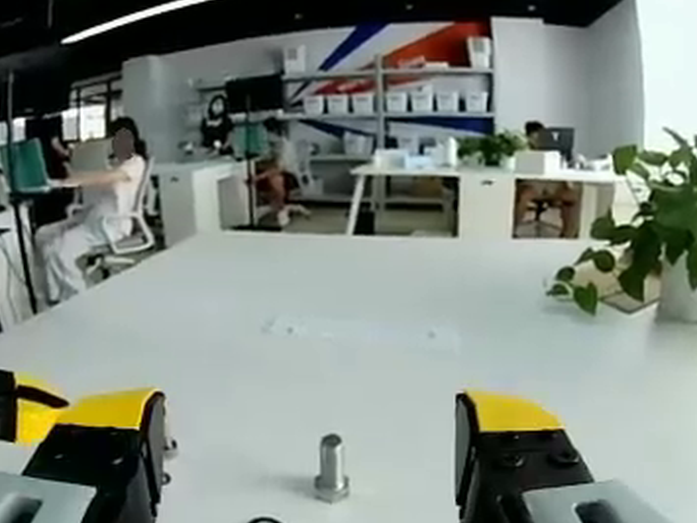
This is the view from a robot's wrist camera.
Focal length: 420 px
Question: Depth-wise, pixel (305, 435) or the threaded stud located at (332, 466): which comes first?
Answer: The threaded stud located at (332, 466).

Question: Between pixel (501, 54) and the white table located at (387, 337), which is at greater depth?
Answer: Pixel (501, 54).

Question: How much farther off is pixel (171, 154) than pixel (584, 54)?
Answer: 3.9 feet.

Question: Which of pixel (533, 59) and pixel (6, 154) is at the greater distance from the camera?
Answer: Pixel (533, 59).

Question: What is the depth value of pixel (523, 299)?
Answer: 2.4 feet.

